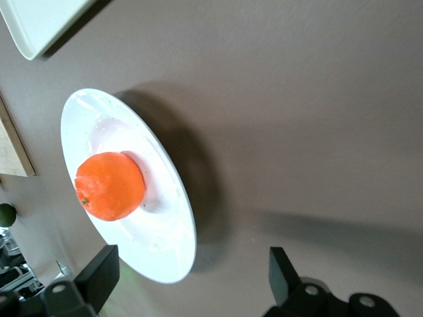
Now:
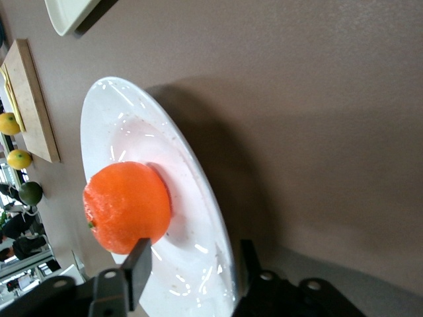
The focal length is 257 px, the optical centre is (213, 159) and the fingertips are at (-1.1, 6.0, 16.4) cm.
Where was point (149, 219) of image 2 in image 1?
[129, 188]
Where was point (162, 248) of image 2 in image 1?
[141, 217]
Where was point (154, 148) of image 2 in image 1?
[125, 138]
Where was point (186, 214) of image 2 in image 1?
[155, 184]
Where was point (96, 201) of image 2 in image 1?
[86, 181]
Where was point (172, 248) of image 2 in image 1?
[149, 215]
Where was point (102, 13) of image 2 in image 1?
[67, 39]
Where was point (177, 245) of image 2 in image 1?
[153, 212]
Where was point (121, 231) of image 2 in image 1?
[109, 200]
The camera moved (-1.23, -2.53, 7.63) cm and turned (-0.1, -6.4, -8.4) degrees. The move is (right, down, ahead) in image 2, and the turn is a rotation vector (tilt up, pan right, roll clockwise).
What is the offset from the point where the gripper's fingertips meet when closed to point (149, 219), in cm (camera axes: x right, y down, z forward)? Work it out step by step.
Match in image 1: (129, 188)
Lens distortion: small
With the camera's turn undone = (129, 188) rotated by (0.1, 6.4, 8.4) degrees = (157, 177)
Parallax in y = 177 - 219 = -42 px
Pixels from centre = 177 - 159 = 18 px
Depth = (focal length · move down - pixels from centre · move ahead) / parallax = (257 · (-2.53) - 18 · 7.63) / (-42) = (-650.21 - 137.34) / (-42) = -787.55 / (-42) = 18.8 cm
Right of the camera = (x - centre x) · depth / focal length = (149 - 213) · 18.8 / 257 = -4.7 cm
Down from the camera = (y - centre y) · depth / focal length = (219 - 159) · 18.8 / 257 = 4.4 cm
Offset = (right, down, depth) - fingertips = (-4.7, 4.4, 18.8) - (-1.1, 6.0, 16.4) = (-3.6, -1.6, 2.4) cm
Between the fingers? no
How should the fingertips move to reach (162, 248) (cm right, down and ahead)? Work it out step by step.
Match in image 1: (141, 217)
Lens distortion: small
With the camera's turn undone = (141, 217) rotated by (0.1, 6.4, 8.4) degrees = (164, 206)
Parallax in y = 206 - 248 = -42 px
Pixels from centre = 206 - 159 = 47 px
Depth = (focal length · move down - pixels from centre · move ahead) / parallax = (257 · (-2.53) - 47 · 7.63) / (-42) = (-650.21 - 358.61) / (-42) = -1008.82 / (-42) = 24.0 cm
Right of the camera = (x - centre x) · depth / focal length = (162 - 213) · 24.0 / 257 = -4.8 cm
Down from the camera = (y - centre y) · depth / focal length = (248 - 159) · 24.0 / 257 = 8.3 cm
Offset = (right, down, depth) - fingertips = (-4.8, 8.3, 24.0) - (-1.1, 6.0, 16.4) = (-3.7, 2.3, 7.6) cm
Between the fingers? no
